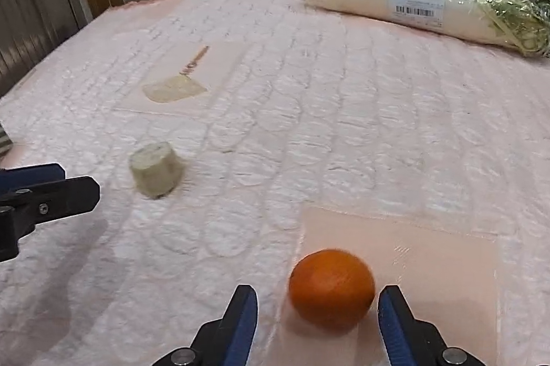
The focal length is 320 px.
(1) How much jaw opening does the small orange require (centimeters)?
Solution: Approximately 3.2 centimetres.
